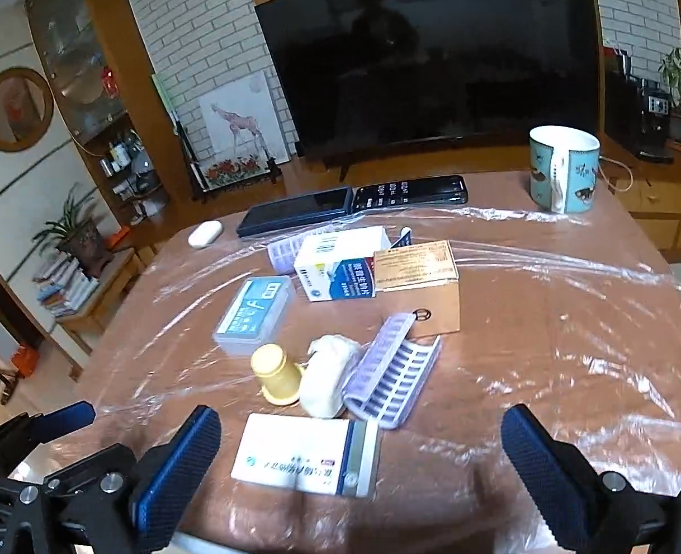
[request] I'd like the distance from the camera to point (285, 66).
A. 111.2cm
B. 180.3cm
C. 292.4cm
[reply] A. 111.2cm
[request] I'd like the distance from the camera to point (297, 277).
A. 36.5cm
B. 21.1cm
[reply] A. 36.5cm
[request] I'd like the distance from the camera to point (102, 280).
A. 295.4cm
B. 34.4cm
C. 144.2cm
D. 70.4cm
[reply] C. 144.2cm
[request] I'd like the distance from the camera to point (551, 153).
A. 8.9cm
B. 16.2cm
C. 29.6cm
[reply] C. 29.6cm
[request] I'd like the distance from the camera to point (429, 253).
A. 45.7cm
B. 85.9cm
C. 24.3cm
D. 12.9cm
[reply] C. 24.3cm
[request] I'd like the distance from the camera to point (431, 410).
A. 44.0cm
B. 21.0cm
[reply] B. 21.0cm
